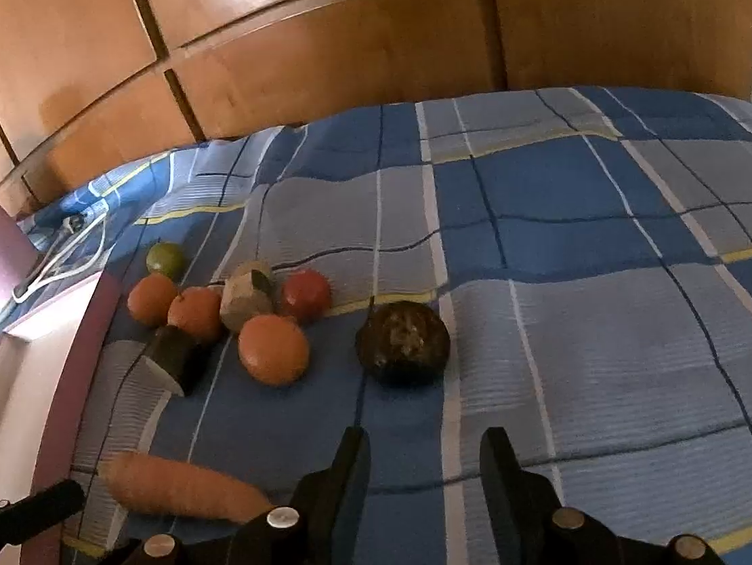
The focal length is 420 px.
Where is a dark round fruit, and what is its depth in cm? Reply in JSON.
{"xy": [403, 340], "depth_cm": 18.1}
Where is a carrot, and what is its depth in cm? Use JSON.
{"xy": [183, 485], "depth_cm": 14.8}
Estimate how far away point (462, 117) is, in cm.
37.7
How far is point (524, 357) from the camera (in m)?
0.185
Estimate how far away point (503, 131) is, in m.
0.342
